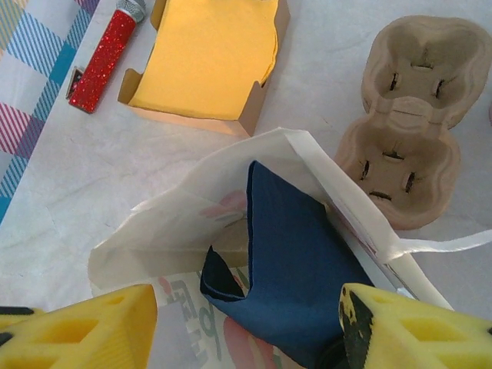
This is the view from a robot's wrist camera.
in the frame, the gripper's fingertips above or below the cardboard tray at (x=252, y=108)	below
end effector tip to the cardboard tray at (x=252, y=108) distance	34.2cm
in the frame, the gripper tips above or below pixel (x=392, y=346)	above
